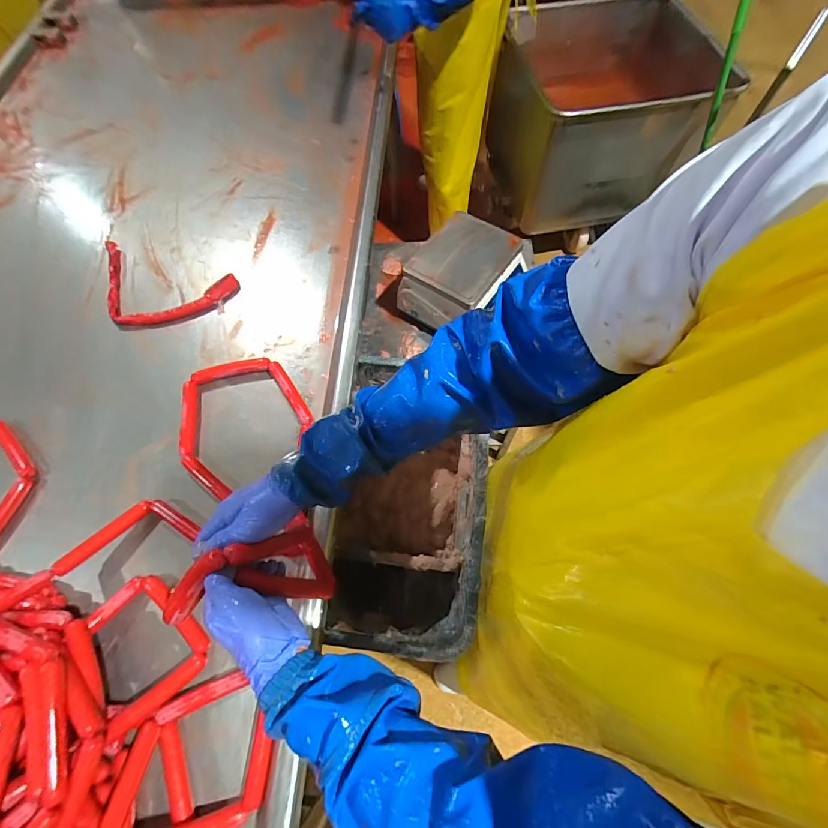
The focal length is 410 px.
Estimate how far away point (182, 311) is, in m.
0.822
